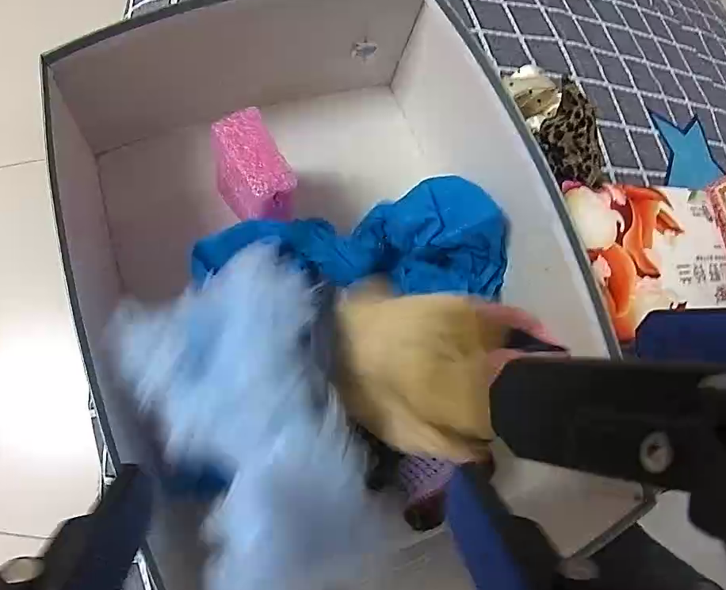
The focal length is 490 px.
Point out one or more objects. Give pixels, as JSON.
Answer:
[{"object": "white box", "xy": [76, 176]}]

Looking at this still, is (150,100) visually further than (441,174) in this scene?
No

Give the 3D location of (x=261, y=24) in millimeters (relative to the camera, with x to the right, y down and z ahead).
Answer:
(-46, -137, 214)

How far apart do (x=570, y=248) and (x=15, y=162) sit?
1.028 metres

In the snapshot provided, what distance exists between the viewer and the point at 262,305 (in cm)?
17.0

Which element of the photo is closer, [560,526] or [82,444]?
[560,526]

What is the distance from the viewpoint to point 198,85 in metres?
0.239

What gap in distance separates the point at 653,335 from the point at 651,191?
0.580 feet

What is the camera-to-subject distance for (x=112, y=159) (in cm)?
25.3

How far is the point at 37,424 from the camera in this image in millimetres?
697

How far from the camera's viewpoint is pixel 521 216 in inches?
8.93

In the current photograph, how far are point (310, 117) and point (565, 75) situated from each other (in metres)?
0.222

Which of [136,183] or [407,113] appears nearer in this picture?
[136,183]

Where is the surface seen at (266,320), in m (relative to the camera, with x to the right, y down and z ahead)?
(-0.034, 0.009, 0.169)

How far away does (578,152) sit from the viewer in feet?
0.785

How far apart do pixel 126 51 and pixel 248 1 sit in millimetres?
62

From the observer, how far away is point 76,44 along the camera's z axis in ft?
0.560

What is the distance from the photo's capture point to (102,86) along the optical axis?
0.203m
